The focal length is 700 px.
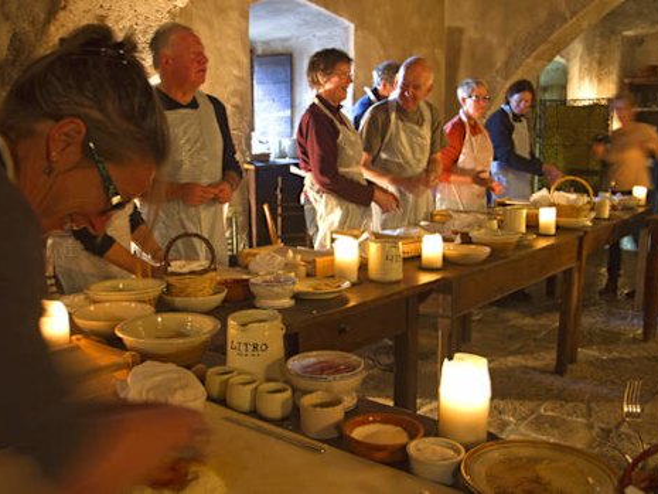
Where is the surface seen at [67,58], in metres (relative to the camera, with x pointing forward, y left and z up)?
(1.10, 0.41, 0.29)

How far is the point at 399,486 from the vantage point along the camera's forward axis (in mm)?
1201

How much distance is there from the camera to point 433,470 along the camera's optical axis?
1.22m

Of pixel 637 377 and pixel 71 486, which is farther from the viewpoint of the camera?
pixel 637 377

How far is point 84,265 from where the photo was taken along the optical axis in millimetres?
2685

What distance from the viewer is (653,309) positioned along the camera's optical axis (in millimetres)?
4684

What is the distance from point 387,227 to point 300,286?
226 centimetres

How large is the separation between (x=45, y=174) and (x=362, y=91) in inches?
236

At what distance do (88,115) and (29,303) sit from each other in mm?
366

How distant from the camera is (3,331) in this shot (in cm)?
76

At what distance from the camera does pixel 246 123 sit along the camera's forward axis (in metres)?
5.43

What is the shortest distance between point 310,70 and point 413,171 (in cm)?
102

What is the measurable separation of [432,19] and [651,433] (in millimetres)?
5658

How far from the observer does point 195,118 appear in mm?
3321

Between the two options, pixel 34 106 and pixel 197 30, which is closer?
pixel 34 106

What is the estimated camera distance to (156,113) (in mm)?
1109

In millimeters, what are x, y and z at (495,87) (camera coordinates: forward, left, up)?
(7880, -1869, 1790)

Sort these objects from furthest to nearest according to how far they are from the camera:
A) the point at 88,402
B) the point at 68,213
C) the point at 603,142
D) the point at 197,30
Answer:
1. the point at 603,142
2. the point at 197,30
3. the point at 68,213
4. the point at 88,402

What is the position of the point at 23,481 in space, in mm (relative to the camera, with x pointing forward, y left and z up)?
(1118, 488, -375)

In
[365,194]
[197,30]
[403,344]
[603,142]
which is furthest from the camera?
[603,142]

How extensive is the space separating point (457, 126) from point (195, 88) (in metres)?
2.57

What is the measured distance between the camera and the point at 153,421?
1012 mm

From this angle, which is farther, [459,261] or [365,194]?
[365,194]
